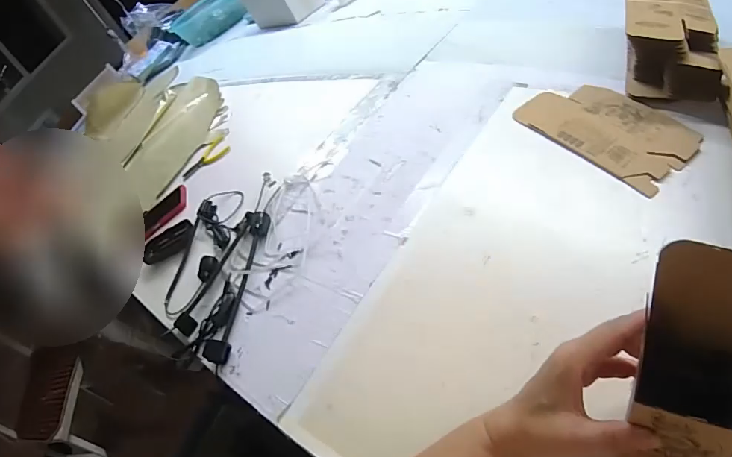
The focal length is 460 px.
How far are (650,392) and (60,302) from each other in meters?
1.754

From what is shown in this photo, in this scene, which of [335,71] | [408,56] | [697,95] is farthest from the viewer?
[335,71]

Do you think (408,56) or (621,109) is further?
(408,56)

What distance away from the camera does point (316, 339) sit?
48.2cm

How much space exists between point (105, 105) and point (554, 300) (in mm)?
1980

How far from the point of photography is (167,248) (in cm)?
74.9

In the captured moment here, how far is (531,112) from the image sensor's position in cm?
57.4

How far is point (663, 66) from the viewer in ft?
1.541

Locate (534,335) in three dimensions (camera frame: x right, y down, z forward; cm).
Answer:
(14.6, 9.1, 37.4)

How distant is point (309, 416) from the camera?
42.2 cm

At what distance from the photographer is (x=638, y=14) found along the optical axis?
476mm

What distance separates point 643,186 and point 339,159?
0.427 meters

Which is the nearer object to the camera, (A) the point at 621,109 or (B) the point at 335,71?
(A) the point at 621,109

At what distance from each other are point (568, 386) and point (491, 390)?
11.9 cm

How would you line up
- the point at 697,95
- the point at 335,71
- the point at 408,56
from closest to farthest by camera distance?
the point at 697,95
the point at 408,56
the point at 335,71

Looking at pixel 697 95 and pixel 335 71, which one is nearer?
pixel 697 95

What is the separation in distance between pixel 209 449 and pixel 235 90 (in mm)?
886

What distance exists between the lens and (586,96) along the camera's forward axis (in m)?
0.547

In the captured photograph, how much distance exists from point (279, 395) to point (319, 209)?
0.853 ft

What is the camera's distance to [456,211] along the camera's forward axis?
0.510 m

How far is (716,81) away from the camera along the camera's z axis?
43.3 centimetres

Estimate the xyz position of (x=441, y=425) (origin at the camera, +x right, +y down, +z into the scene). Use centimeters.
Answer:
(6.2, 16.3, 35.5)

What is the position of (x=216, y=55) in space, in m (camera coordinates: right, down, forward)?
(-0.537, -0.641, 1.533)
